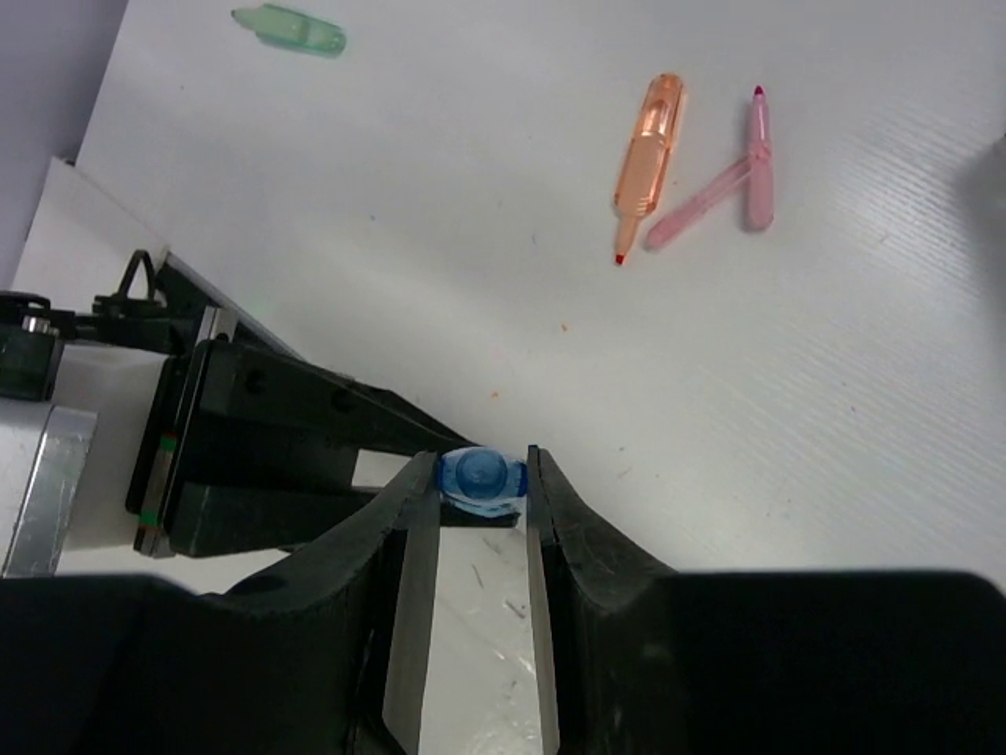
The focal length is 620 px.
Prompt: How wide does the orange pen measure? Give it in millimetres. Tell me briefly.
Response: Just about 26 mm.

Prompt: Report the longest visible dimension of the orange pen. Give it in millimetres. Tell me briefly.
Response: Best guess, 118 mm.

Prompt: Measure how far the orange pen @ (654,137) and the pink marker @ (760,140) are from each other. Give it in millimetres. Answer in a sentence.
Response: The distance is about 62 mm.

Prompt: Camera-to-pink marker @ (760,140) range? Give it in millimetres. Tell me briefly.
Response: Somewhere near 354 mm.

